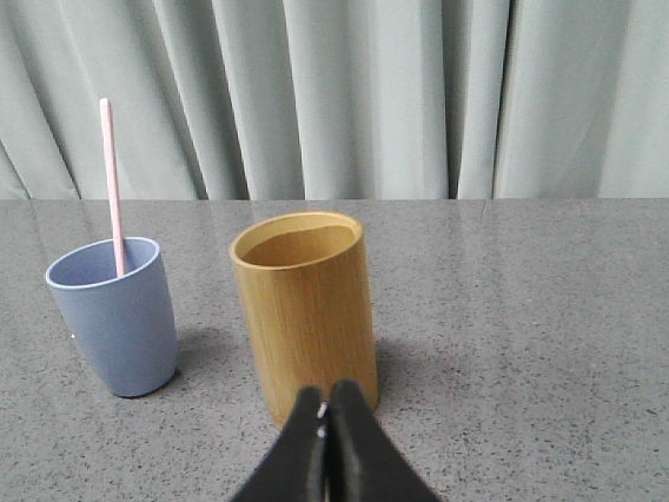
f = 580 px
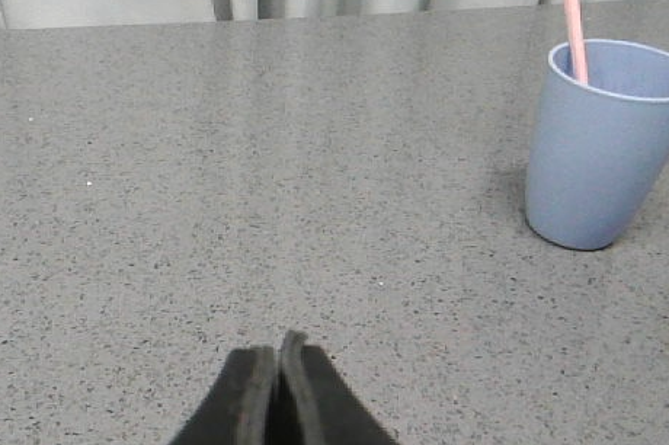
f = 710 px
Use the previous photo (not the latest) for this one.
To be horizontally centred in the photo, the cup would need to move right.
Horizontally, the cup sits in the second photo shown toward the right.
